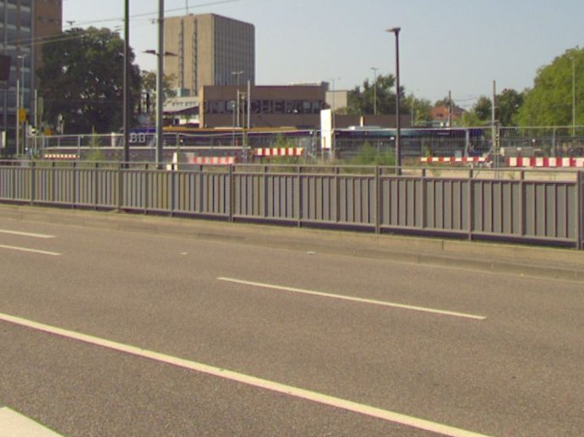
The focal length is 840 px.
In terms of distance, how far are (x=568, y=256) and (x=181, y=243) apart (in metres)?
5.91

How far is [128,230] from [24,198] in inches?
163

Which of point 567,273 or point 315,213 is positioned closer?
point 567,273

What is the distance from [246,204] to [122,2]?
190 inches

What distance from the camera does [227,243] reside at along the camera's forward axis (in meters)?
13.3

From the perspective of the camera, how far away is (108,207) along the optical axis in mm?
15911

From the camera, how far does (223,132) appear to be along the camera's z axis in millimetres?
69550

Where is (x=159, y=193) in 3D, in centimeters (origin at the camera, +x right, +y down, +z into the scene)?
(-242, -44, 1512)

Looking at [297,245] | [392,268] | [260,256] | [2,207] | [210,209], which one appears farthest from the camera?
[2,207]

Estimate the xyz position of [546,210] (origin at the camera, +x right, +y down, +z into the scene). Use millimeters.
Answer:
(3120, -118, 10808)

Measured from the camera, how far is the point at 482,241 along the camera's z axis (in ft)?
37.9

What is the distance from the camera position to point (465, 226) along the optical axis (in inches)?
454

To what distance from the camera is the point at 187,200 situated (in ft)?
48.0

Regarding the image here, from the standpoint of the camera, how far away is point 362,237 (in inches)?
486

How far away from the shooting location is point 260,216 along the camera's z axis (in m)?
13.7

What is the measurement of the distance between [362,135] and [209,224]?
190 feet

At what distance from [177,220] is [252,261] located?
3.87 metres

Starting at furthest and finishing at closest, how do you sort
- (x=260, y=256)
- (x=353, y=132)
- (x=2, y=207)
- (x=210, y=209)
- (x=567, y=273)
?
(x=353, y=132) > (x=2, y=207) > (x=210, y=209) > (x=260, y=256) > (x=567, y=273)

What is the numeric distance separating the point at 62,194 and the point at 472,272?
9243mm

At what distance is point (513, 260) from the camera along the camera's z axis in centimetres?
1068

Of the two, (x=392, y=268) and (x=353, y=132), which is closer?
(x=392, y=268)

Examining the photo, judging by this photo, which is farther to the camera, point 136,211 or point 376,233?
point 136,211

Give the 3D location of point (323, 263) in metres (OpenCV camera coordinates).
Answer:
(0.38, 0.56, 11.29)
